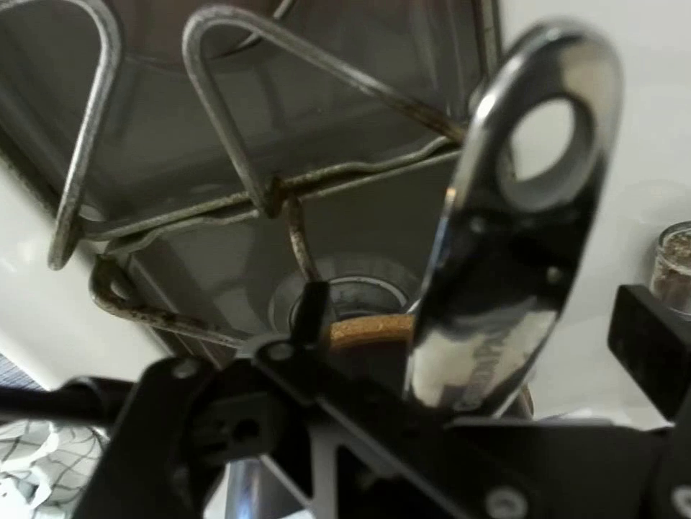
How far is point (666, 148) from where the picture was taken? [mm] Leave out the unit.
259
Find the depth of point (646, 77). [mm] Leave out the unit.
234
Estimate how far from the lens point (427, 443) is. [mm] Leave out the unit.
84
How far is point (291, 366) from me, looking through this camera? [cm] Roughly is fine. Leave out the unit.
11
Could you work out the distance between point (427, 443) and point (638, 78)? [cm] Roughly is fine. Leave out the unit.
22
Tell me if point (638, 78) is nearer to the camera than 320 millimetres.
Yes.
